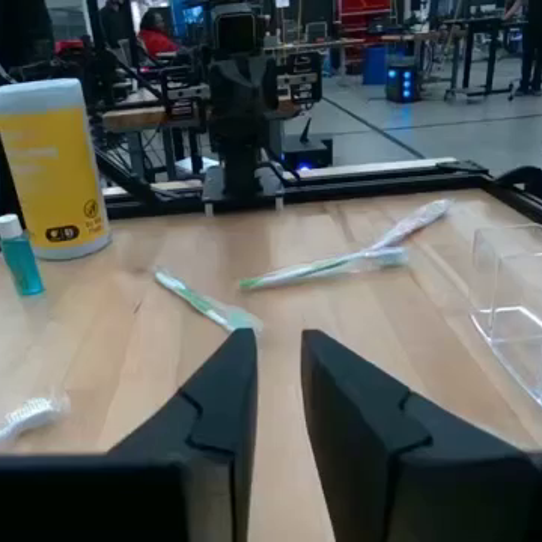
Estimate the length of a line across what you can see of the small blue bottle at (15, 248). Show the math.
Actual span ≈ 9.2 cm
Opposite edges: (5, 216), (31, 295)
Span in the image = √((31 − 5)² + (295 − 216)²) = 83 px
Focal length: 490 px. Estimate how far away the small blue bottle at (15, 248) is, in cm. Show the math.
Depth = focal length × actual span ÷ span in the image = 490 × 9.2 ÷ 83 = 54.3 cm
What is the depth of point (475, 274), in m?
0.501
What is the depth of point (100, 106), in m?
2.039
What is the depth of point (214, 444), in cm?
5.9
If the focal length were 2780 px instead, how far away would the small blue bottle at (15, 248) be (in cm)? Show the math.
Depth = focal length × actual span ÷ span in the image = 2780 × 9.2 ÷ 83 = 308.1 cm
